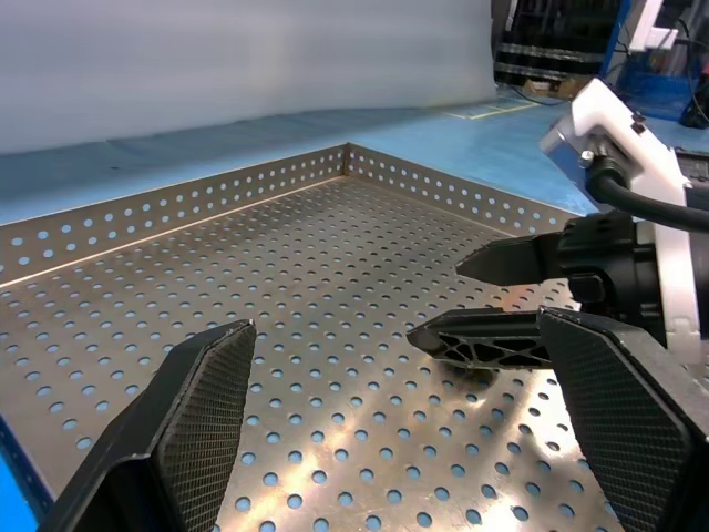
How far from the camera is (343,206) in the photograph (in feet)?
1.452

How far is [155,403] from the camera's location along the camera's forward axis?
68 millimetres

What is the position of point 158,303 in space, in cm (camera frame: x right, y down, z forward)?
(-12.9, 2.0, 28.1)

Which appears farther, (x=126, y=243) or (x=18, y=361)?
(x=126, y=243)

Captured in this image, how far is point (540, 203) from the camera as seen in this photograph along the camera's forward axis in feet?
1.286

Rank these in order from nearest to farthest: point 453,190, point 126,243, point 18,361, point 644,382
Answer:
point 644,382 < point 18,361 < point 126,243 < point 453,190

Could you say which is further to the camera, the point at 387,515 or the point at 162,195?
the point at 162,195

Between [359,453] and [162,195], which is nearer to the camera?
[359,453]

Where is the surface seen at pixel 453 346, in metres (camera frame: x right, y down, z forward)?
(0.050, 0.039, 0.228)

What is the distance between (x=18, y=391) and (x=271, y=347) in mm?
126

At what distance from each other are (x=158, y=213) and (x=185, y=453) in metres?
0.323

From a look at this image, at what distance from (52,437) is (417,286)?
23.3cm

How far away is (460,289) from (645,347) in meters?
0.253

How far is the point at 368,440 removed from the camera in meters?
0.206

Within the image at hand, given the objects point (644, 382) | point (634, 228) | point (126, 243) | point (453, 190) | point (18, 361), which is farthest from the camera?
point (453, 190)

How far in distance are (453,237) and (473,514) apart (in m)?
0.262

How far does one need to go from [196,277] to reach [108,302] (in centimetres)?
5.8

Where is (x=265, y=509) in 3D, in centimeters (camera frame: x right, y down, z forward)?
(-3.7, 9.5, 17.3)

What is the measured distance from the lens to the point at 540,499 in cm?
18.8

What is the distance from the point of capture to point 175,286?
29.9 cm

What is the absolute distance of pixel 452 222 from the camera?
1.419 ft

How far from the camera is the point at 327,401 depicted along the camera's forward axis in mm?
224

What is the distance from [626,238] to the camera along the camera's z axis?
168 millimetres
